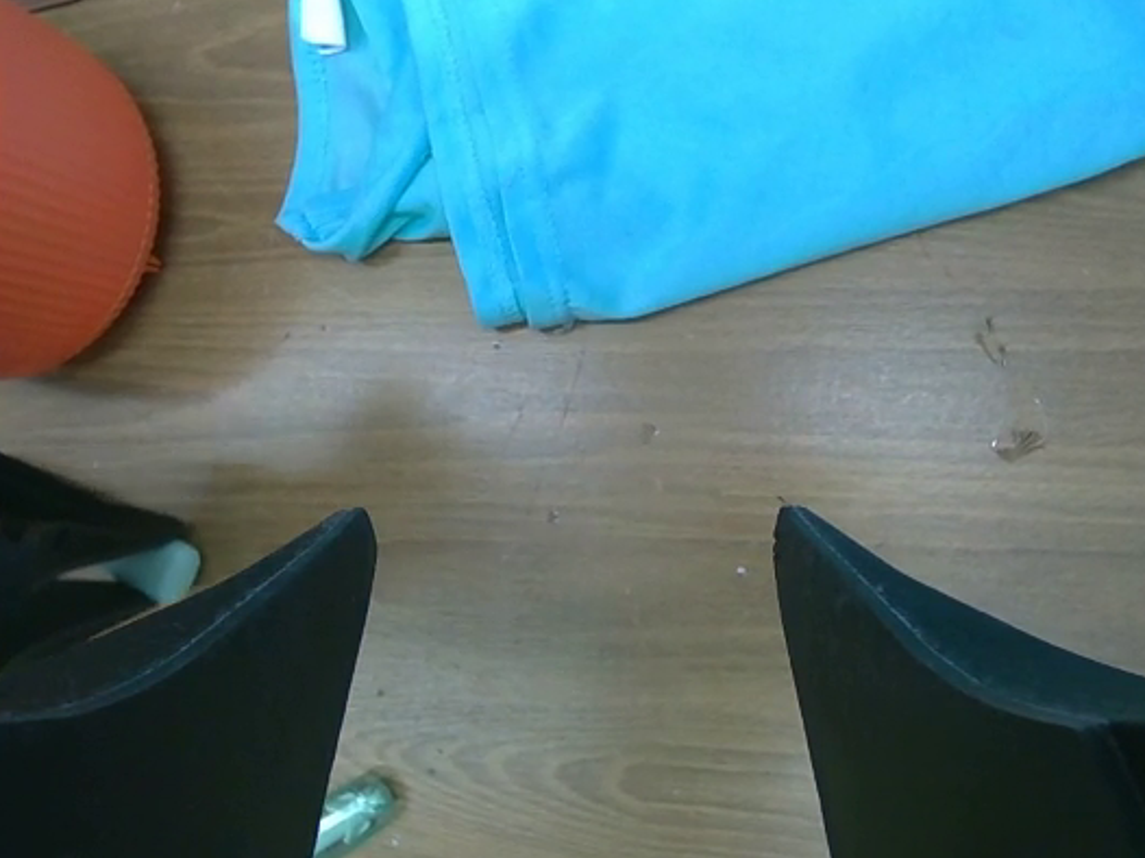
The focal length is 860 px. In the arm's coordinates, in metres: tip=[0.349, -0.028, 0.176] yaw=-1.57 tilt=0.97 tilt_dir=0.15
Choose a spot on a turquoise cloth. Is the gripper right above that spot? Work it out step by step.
Turquoise cloth: pixel (771, 86)
Spot straight below the gripper: (687, 508)
Offset right in the picture ≈ 0.035 m
Offset up in the picture ≈ 0.142 m
Picture right, in the arm's axes = (cos(yaw), sin(yaw)) = (cos(-1.57), sin(-1.57)) = (0.001, -1.000)
Picture up, in the arm's axes = (-sin(yaw), cos(yaw)) = (1.000, 0.001)
Move = offset right * picture right + offset up * picture up = 0.035 * (0.001, -1.000) + 0.142 * (1.000, 0.001) = (0.142, -0.035) m
Target = tip + move = (0.349, -0.028) + (0.142, -0.035) = (0.491, -0.063) m
Distance to move = sqrt(0.142^2 + (-0.035)^2) = 0.146 m
Lined up (within 0.02 m)? 0.146 >= 0.02, so no
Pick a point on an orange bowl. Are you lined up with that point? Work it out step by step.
Orange bowl: pixel (25, 173)
Spot straight below the gripper: (687, 508)
Offset right in the picture ≈ -0.197 m
Offset up in the picture ≈ 0.110 m
Picture right, in the arm's axes = (cos(yaw), sin(yaw)) = (cos(-1.57), sin(-1.57)) = (0.001, -1.000)
Picture up, in the arm's axes = (-sin(yaw), cos(yaw)) = (1.000, 0.001)
Move = offset right * picture right + offset up * picture up = -0.197 * (0.001, -1.000) + 0.110 * (1.000, 0.001) = (0.110, 0.197) m
Target = tip + move = (0.349, -0.028) + (0.110, 0.197) = (0.459, 0.169) m
Distance to move = sqrt(0.110^2 + 0.197^2) = 0.226 m
Lined up (within 0.02 m)? 0.226 >= 0.02, so no
